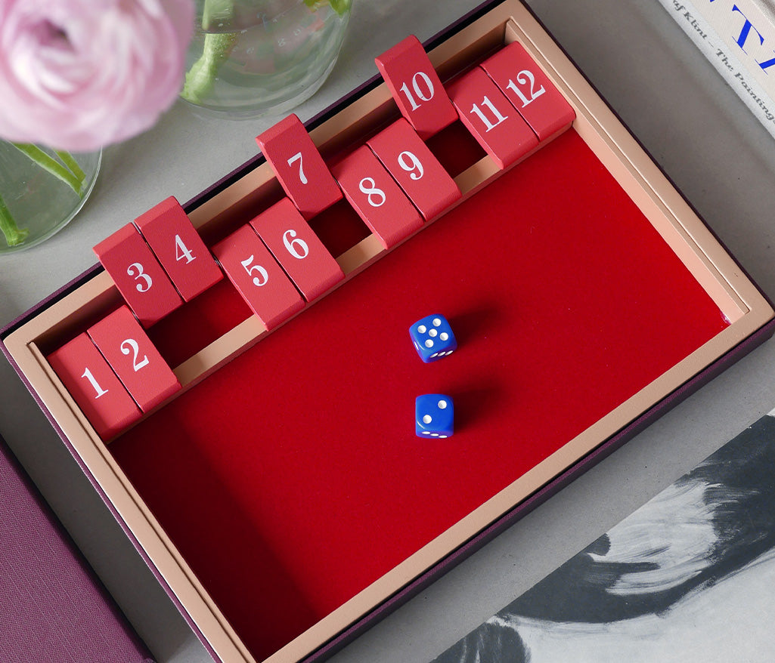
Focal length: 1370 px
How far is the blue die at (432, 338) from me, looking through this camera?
550mm
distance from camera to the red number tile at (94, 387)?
544mm
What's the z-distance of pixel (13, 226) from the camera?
574mm
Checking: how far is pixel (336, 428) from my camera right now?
560mm
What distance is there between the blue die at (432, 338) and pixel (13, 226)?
183mm
